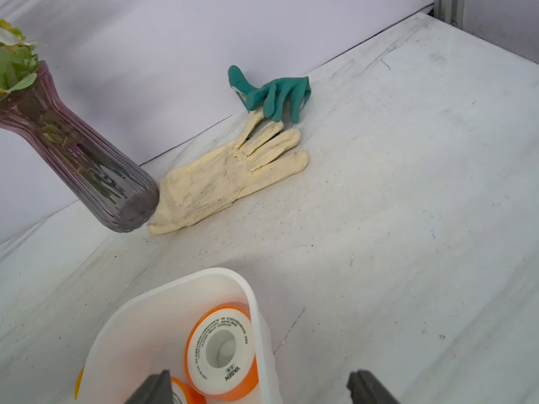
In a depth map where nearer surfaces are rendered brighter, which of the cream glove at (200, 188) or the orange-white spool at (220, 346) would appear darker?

the cream glove

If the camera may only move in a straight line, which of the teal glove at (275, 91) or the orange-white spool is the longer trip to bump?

the teal glove

